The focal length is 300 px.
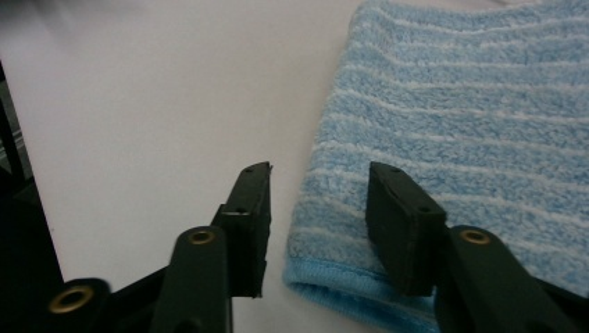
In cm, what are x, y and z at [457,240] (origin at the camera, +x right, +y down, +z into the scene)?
(3.6, 1.6, 6.6)

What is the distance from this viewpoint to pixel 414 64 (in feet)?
0.55

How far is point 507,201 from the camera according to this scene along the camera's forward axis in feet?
0.35

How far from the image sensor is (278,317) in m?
0.12

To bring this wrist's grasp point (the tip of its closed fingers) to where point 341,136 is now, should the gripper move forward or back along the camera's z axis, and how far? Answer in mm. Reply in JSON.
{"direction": "forward", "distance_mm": 21}

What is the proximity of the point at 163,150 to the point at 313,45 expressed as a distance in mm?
111

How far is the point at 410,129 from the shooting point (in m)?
0.14

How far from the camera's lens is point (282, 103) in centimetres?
17.0

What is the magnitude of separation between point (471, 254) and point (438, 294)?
14 mm

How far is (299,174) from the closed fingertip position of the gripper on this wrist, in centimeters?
3.2

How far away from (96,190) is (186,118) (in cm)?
6.1

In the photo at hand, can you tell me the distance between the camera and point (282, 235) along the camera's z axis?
4.61 inches

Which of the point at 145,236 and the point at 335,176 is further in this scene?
the point at 145,236

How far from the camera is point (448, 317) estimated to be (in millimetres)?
65

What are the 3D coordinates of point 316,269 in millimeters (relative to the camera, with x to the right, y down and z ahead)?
(7, 32, 93)

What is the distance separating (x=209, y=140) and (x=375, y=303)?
0.12 meters

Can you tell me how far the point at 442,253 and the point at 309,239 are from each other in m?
0.04

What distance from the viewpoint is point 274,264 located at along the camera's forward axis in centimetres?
11.3

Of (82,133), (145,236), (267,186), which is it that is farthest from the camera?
(82,133)

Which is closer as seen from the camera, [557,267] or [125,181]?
[557,267]

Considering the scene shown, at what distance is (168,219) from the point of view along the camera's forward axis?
0.471 ft

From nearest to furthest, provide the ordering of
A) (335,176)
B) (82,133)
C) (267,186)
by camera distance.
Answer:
(267,186) < (335,176) < (82,133)

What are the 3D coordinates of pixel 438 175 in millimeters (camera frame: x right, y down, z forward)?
(59, 4, 123)

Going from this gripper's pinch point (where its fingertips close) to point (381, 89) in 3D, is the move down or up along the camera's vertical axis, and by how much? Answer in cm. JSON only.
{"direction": "up", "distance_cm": 4.7}

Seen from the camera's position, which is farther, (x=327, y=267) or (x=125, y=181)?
(x=125, y=181)

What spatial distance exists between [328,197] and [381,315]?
4.2 cm

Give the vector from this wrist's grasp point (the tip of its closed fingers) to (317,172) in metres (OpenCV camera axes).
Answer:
(0.001, -0.004, 0.009)
